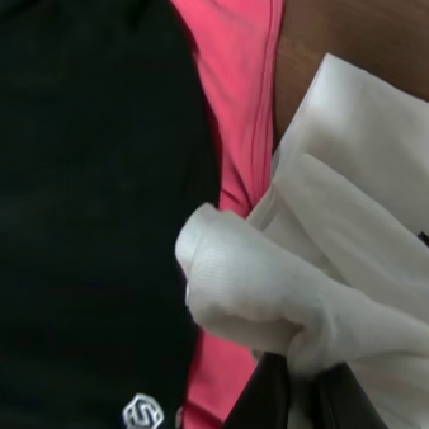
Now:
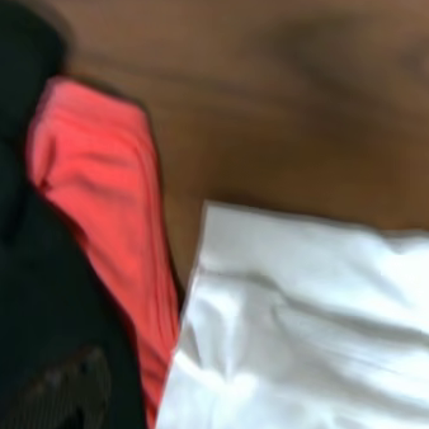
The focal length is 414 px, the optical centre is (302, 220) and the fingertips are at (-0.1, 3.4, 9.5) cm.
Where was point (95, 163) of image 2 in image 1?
out of view
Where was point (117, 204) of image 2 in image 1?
[238, 27]
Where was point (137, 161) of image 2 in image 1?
out of view
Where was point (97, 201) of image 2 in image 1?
[219, 18]
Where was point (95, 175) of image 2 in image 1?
out of view
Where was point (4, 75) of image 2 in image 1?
out of view
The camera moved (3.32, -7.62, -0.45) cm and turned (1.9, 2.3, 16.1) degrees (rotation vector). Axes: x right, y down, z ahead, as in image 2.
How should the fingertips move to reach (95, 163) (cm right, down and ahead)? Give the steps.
Match in image 1: out of view, so can't triangulate
Estimated depth ≈ 23.9 cm
Right of the camera = (x - centre x) · depth / focal length = (95 - 302) · 23.9 / 414 = -11.9 cm
Down from the camera = (y - centre y) · depth / focal length = (163 - 220) · 23.9 / 414 = -3.3 cm
From the fingertips = (right, down, depth) - fingertips = (-11.9, -3.3, 23.9) - (-0.1, 3.4, 9.5) = (-11.8, -6.7, 14.4) cm
Between the fingers? no
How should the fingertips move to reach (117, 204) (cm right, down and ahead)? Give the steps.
Match in image 1: (238, 27)
Lens distortion: small
With the camera's turn undone = (238, 27) rotated by (-1.9, -2.3, -16.1) degrees = (173, 69)
Disparity in y = 69 - 204 = -135 px
Pixels from centre = 69 - 220 = -151 px
Depth = (focal length · move down - pixels from centre · move ahead) / disparity = (414 · (-7.62) - (-151) · (-0.45)) / (-135) = (-3154.68 - 67.95) / (-135) = -3222.63 / (-135) = 23.9 cm
Right of the camera = (x - centre x) · depth / focal length = (117 - 302) · 23.9 / 414 = -10.7 cm
Down from the camera = (y - centre y) · depth / focal length = (204 - 220) · 23.9 / 414 = -0.9 cm
From the fingertips = (right, down, depth) - fingertips = (-10.7, -0.9, 23.9) - (-0.1, 3.4, 9.5) = (-10.6, -4.3, 14.4) cm
Between the fingers? no
